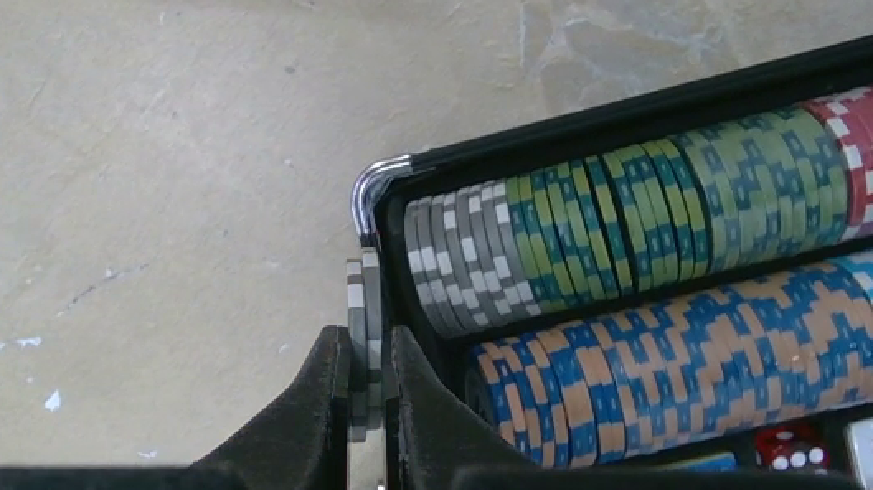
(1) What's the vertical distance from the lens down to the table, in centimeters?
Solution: It's 23.2cm up.
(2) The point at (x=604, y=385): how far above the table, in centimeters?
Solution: Its height is 4.6cm.
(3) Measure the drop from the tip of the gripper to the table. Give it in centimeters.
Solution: I'd estimate 8.3cm.
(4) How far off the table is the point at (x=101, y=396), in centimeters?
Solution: It's 0.0cm up.
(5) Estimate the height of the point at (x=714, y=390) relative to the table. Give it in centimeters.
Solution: It's 4.7cm up.
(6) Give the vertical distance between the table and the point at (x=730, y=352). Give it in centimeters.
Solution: Its height is 4.6cm.
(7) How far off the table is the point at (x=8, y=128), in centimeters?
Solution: It's 0.0cm up.
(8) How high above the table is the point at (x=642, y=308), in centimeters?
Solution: Its height is 3.2cm.
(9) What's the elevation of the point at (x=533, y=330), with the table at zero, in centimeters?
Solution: Its height is 2.8cm.
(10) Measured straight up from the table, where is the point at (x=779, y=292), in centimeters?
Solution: It's 4.0cm up.
